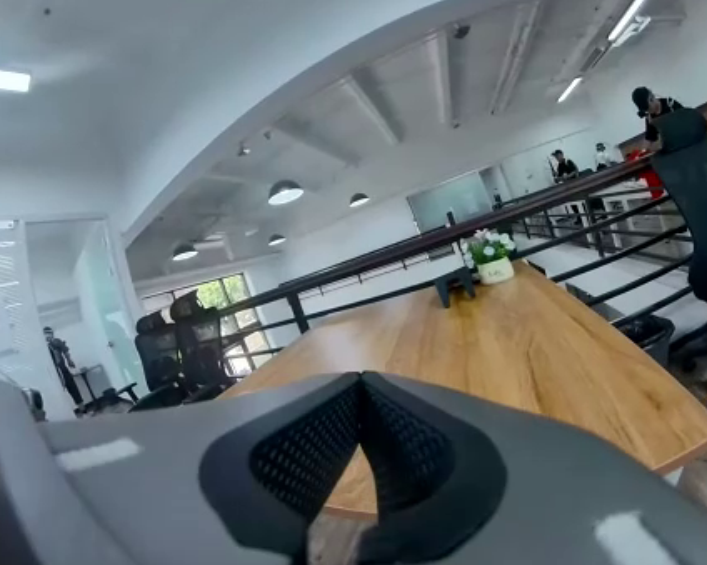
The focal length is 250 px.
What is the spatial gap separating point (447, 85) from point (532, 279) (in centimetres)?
444.1

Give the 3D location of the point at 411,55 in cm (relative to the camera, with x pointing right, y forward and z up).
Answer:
(81.1, 271.2, 321.2)

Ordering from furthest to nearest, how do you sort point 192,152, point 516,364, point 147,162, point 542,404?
1. point 147,162
2. point 192,152
3. point 516,364
4. point 542,404

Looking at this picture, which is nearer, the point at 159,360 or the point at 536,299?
the point at 536,299

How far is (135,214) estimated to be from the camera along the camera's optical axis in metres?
2.172

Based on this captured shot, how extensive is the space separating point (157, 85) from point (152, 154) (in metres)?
0.654

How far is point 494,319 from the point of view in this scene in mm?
586

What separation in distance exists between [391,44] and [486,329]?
1610 mm

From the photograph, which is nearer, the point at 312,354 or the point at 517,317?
the point at 517,317

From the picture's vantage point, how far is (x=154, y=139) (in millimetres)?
1838

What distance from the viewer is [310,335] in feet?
3.660

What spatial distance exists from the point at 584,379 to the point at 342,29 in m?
1.799

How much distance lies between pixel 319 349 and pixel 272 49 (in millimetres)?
1817

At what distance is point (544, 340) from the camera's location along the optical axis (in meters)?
0.407

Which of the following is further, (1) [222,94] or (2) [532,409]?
(1) [222,94]

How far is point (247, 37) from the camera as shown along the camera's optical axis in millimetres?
1231

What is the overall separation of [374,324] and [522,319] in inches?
21.29

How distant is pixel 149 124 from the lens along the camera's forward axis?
1.778 m

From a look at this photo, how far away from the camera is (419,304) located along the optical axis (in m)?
0.983

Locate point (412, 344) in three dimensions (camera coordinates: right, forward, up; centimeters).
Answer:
(15.5, 65.6, -16.5)

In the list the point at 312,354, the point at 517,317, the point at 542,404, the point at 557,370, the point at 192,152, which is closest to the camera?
the point at 542,404

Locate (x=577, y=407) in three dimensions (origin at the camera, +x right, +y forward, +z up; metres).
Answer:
(0.281, 0.244, -0.169)

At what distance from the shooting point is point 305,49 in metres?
1.134
